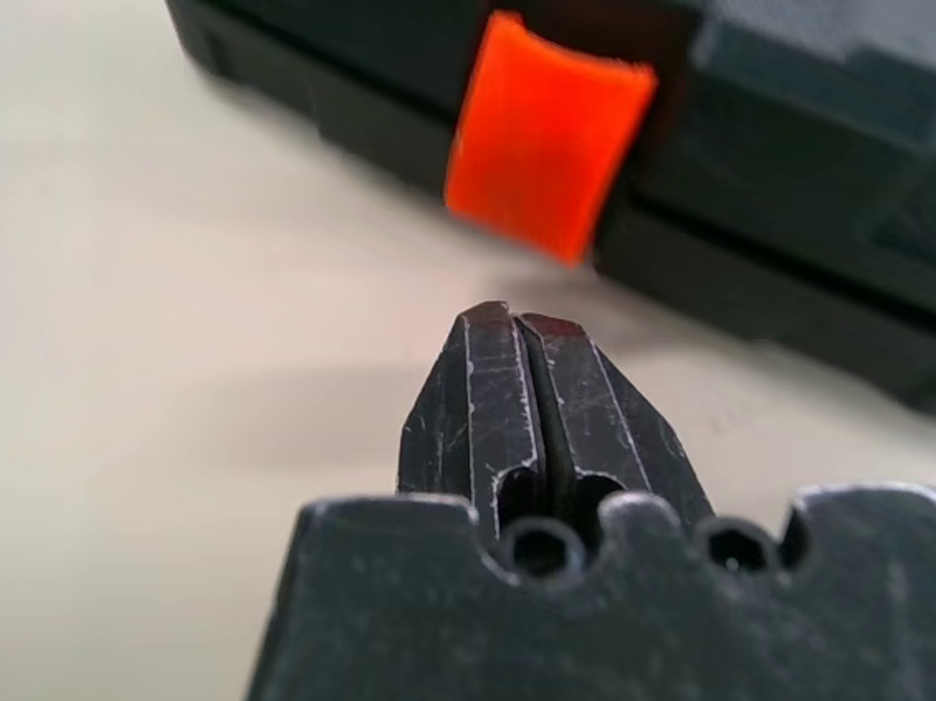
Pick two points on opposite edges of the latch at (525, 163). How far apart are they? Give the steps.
Physical span ≈ 3.5 cm
Edge pixels: (496, 232), (574, 51)
Apparent span = sqrt((574 - 496)^2 + (232 - 51)^2) = 197 px
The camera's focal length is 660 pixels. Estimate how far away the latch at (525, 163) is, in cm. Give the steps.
Depth = focal length * physical span / apparent span = 660 * 3.5 / 197 = 11.7 cm
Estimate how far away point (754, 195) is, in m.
0.111
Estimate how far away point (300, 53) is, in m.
0.142
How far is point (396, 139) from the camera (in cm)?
14.5
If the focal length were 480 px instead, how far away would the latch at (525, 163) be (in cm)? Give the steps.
Depth = focal length * physical span / apparent span = 480 * 3.5 / 197 = 8.5 cm
